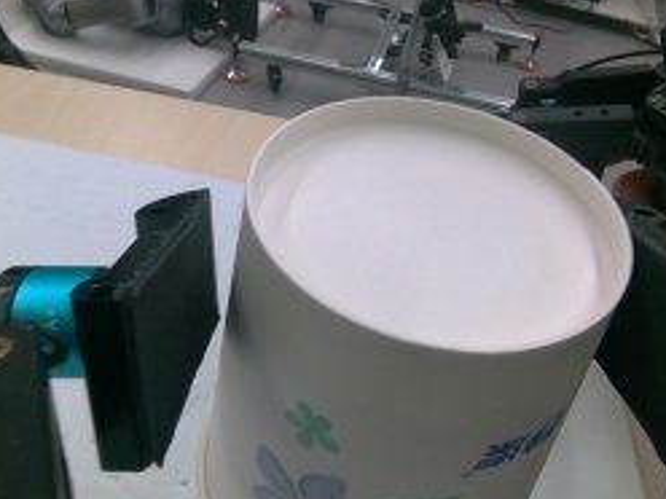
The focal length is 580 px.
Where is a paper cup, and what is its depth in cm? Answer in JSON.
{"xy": [433, 258], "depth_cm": 8.1}
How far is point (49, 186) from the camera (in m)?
0.354
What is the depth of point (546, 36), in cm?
229.9
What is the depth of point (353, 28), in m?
2.093
